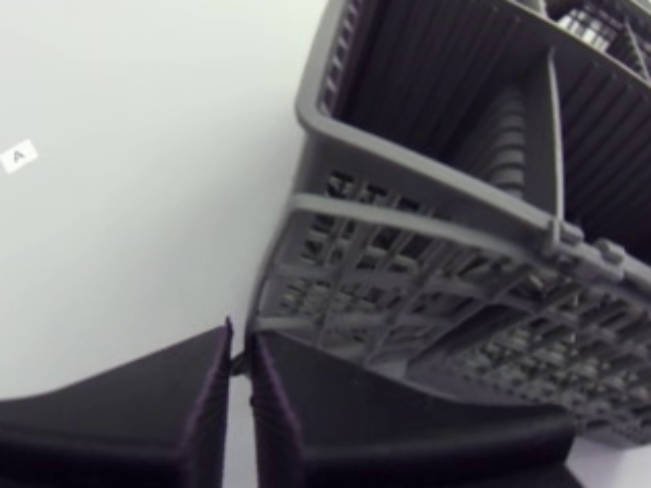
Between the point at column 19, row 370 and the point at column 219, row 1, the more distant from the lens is the point at column 219, row 1.
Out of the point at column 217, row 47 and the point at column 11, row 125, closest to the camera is the point at column 11, row 125.
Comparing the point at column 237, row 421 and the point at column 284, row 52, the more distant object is the point at column 284, row 52.
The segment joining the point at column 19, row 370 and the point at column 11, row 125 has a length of 127 mm.
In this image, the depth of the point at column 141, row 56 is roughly 226 mm.
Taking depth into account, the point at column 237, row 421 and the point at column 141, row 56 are 195 mm apart.
